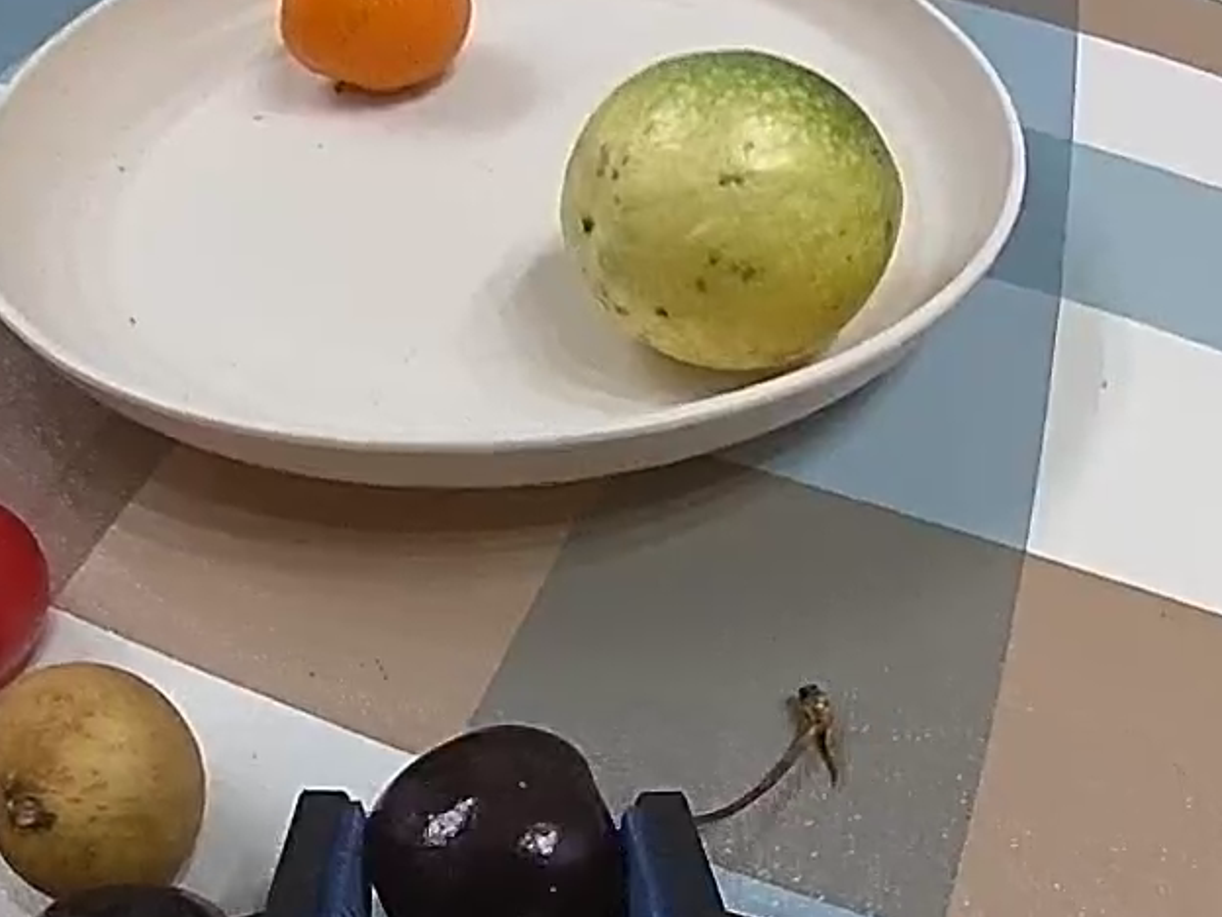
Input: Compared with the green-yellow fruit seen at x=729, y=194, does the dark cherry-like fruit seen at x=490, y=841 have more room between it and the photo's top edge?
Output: yes
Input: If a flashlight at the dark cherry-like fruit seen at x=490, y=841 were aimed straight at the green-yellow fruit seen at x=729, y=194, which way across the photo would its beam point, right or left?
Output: right
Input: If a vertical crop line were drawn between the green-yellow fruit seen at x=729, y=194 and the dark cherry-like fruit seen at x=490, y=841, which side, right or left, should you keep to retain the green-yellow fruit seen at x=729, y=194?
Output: right
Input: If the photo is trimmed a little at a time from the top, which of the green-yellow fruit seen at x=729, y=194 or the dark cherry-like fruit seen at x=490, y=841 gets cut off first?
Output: the green-yellow fruit
